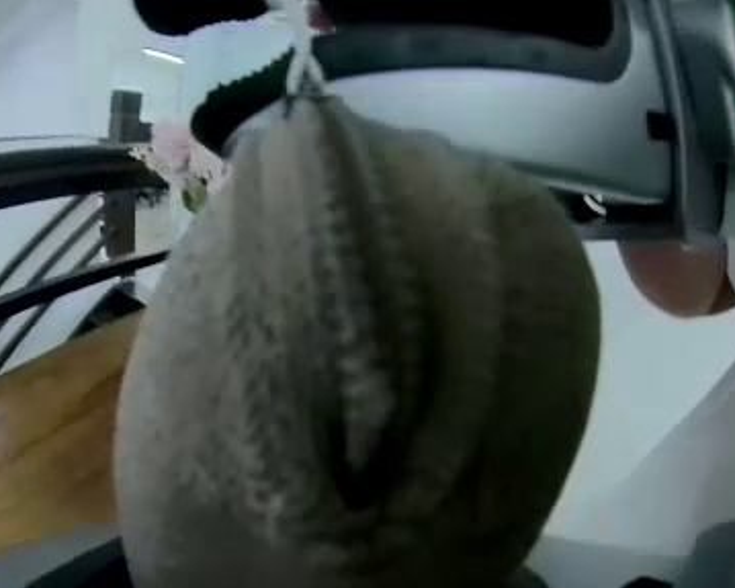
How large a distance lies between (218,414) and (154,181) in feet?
2.112

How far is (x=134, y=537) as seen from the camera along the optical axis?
0.179 feet

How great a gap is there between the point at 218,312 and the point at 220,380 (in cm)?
1.6

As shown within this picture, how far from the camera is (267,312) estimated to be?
0.067m

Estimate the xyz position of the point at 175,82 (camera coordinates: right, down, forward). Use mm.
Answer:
(-1859, -2389, 2681)

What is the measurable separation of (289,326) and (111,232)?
230.6 cm

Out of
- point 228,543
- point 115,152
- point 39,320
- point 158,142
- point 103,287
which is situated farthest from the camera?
point 103,287

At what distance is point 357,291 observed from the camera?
6.9 cm

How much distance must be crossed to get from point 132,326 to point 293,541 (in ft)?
1.822

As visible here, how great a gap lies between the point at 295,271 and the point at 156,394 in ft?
0.160

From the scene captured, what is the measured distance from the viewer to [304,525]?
57mm

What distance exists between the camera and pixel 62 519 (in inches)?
6.01

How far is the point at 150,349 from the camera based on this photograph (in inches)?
2.68

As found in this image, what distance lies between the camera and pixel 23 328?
109.7 centimetres

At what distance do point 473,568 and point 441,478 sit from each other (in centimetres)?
3.3

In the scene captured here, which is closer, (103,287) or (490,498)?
(490,498)

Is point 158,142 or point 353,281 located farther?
point 158,142

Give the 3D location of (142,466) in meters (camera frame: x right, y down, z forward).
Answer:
(-0.059, 0.046, 0.060)

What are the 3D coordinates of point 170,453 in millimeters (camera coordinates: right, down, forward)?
(-48, 40, 60)

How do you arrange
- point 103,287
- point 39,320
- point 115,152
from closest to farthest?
point 115,152
point 39,320
point 103,287

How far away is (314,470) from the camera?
0.201 ft

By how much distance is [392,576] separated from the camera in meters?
0.059
